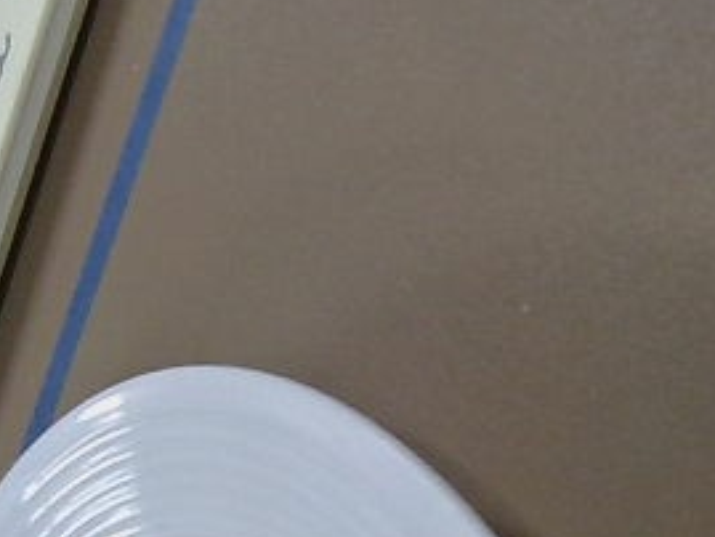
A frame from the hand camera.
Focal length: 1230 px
The depth of the surface at (490,261) is 206 mm.
Measured from the camera, the closer of the surface at (317,11) and the surface at (509,57) is the surface at (509,57).
In the real scene, the surface at (439,336) and the surface at (490,261) are separated by 16 mm, point to point.
Of the surface at (490,397) and the surface at (9,317), the one nearer the lens is the surface at (490,397).
The camera is separated from the surface at (644,429) by 177 mm.
